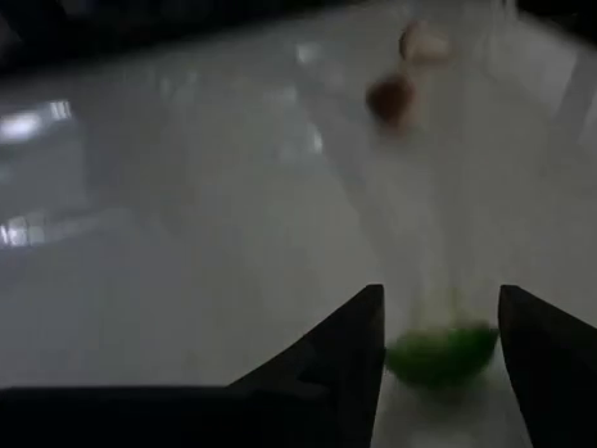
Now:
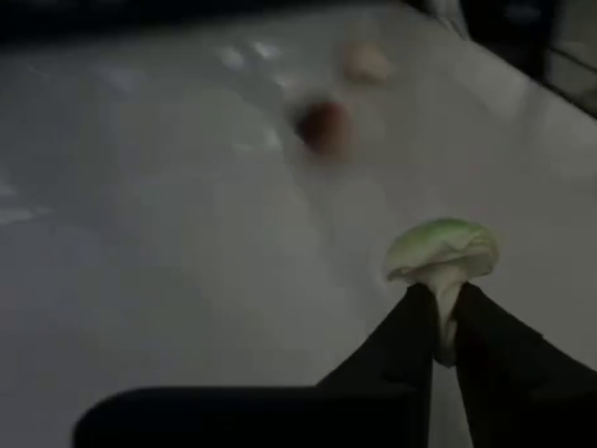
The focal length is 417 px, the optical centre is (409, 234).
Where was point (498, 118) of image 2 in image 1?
[559, 86]
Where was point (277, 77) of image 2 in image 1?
[343, 66]
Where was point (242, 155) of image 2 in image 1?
[320, 135]
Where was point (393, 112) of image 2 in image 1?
[455, 88]
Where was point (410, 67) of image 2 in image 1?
[466, 46]
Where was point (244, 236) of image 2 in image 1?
[333, 202]
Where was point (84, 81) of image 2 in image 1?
[173, 84]
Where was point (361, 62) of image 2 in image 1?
[420, 44]
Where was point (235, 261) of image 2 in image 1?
[328, 223]
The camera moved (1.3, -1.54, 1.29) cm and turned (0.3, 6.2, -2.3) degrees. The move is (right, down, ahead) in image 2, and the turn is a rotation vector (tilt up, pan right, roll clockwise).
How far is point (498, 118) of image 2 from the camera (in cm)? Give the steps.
In image 1: (559, 86)
Lens distortion: small
Without the rotation = (559, 86) rotated by (-0.3, -6.2, 2.3) degrees = (515, 98)
Parallax in y = 98 − 118 = -20 px
Pixels from centre = 98 − 234 = -136 px
Depth = (focal length × move down − pixels from centre × move ahead) ÷ parallax = (417 × (-1.54) − (-136) × 1.29) ÷ (-20) = (-642.18 − (-175.44)) ÷ (-20) = -466.74 ÷ (-20) = 23.3 cm
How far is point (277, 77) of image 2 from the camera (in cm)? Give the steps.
In image 1: (343, 66)
Lens distortion: small
Without the rotation = (343, 66) rotated by (-0.3, -6.2, 2.3) degrees = (303, 61)
Parallax in x = 303 − 277 = 26 px
Pixels from centre = 303 − 409 = -106 px
Depth = (focal length × move right − pixels from centre × move ahead) ÷ parallax = (417 × 1.3 − (-106) × 1.29) ÷ 26 = (542.1 − (-136.74)) ÷ 26 = 678.84 ÷ 26 = 26.1 cm
